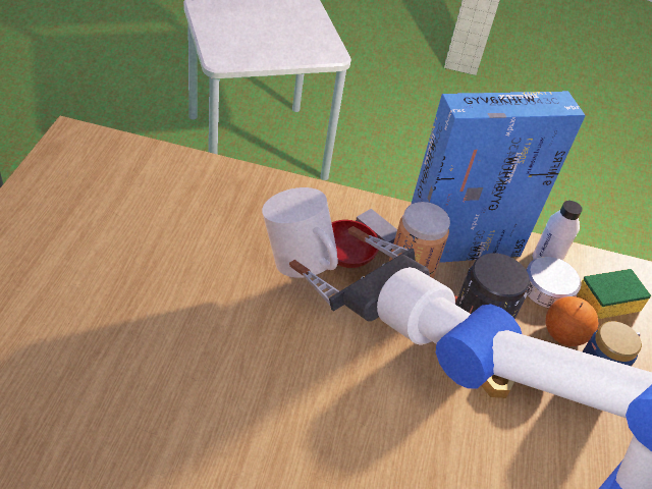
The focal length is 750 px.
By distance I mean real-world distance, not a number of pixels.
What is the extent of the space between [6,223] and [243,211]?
0.362 m

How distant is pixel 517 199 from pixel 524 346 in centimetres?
41.6

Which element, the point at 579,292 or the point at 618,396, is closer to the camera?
the point at 618,396

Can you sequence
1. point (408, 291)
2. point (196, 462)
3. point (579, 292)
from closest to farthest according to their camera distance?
point (408, 291)
point (196, 462)
point (579, 292)

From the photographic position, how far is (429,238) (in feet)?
3.412

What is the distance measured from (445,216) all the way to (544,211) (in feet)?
5.239

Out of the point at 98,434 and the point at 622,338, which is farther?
the point at 622,338

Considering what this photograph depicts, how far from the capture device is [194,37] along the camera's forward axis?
219.5 cm

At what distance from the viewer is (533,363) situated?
739 millimetres

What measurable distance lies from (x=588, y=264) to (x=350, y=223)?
0.401 meters

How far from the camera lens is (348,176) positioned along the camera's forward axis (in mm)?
2547

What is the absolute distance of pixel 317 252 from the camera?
3.305 feet

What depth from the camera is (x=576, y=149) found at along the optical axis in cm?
281.7

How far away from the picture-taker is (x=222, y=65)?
210.3 centimetres

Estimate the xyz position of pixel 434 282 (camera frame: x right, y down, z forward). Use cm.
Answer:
(12.2, 4.3, 84.4)

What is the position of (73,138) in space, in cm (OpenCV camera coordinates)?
(-43.5, -18.4, 129.3)

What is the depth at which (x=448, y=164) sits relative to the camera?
1.037m

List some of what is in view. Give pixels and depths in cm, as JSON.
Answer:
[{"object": "box", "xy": [495, 166], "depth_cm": 106.0}, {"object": "bowl", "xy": [350, 246], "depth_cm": 119.1}, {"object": "bottle", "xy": [559, 231], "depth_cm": 115.8}, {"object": "can", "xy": [551, 280], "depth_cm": 115.0}]
